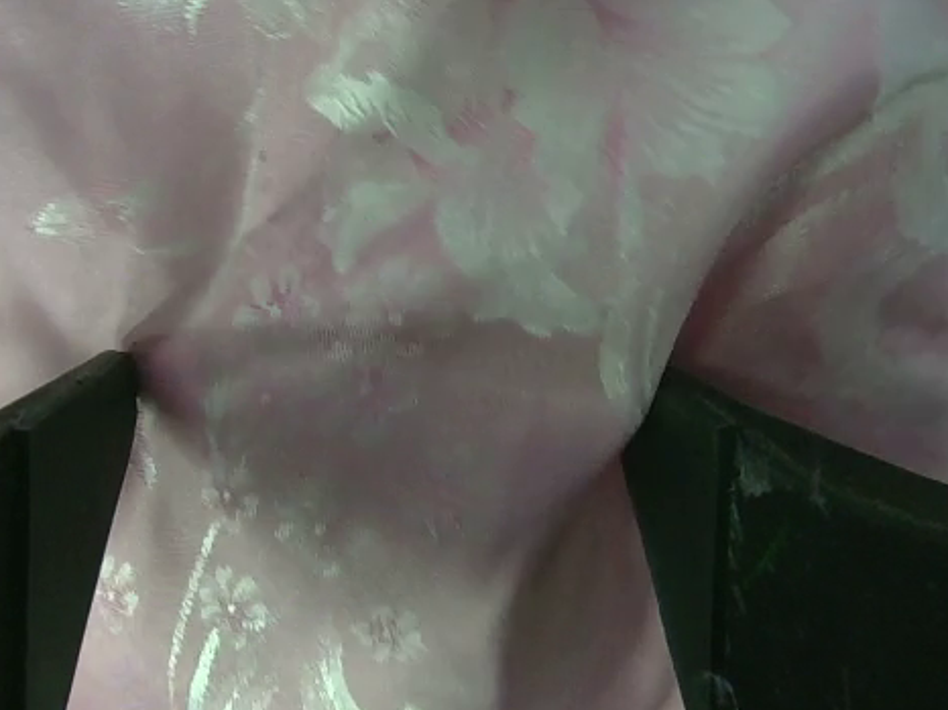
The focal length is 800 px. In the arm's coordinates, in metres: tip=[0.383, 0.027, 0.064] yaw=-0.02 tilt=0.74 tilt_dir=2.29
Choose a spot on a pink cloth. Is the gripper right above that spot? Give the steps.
Pink cloth: at (426, 110)
Going straight down, the gripper lands at: (371, 364)
Gap right in the image ≈ 0.011 m
Gap up in the image ≈ 0.048 m
Image right, in the arm's axes = (cos(yaw), sin(yaw)) = (cos(-0.02), sin(-0.02)) = (1.000, -0.020)
Image up, in the arm's axes = (-sin(yaw), cos(yaw)) = (0.020, 1.000)
Move = gap right × image right + gap up × image up = 0.011 × (1.000, -0.020) + 0.048 × (0.020, 1.000) = (0.012, 0.048) m
Target = tip + move = (0.383, 0.027) + (0.012, 0.048) = (0.395, 0.075) m
Distance to move = √(0.012² + 0.048²) = 0.049 m
Lined up (within 0.02 m)? 0.049 ≥ 0.02, so no
